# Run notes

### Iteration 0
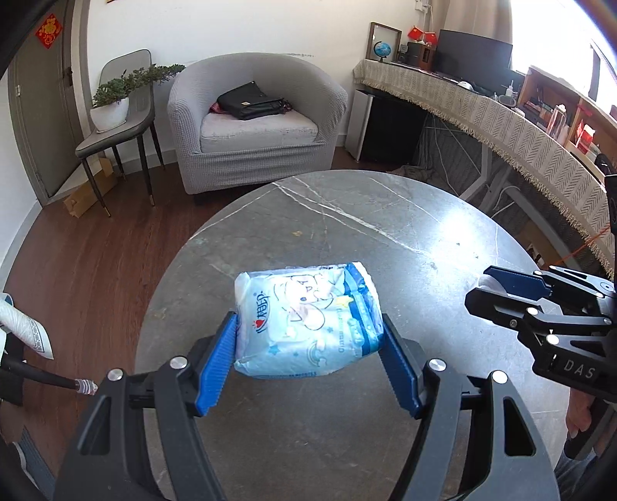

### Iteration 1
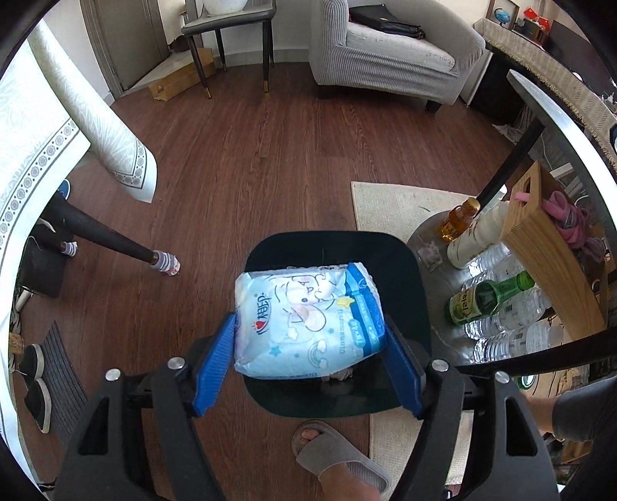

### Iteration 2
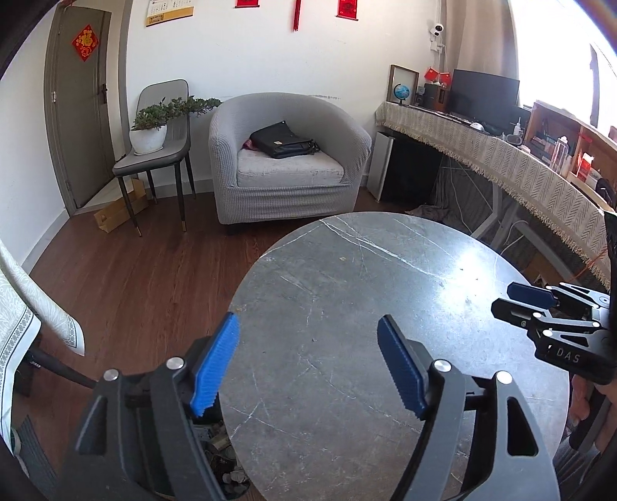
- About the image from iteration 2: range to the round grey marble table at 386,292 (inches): 10
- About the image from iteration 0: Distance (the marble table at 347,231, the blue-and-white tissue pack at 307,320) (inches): 6
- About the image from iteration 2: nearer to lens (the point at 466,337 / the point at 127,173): point at 466,337
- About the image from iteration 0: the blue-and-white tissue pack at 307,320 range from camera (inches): 4
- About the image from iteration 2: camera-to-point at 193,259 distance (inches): 40
